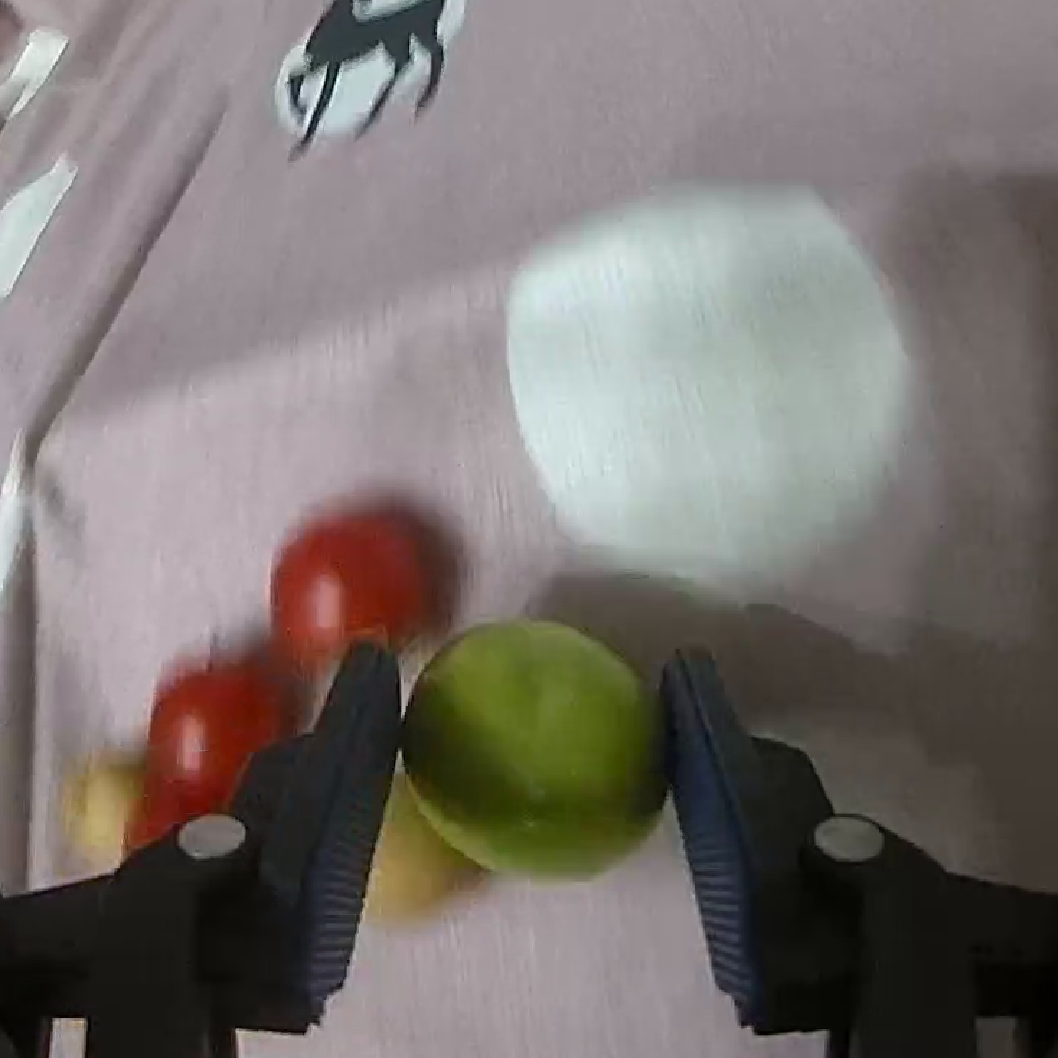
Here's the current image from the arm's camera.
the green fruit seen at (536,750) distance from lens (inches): 4
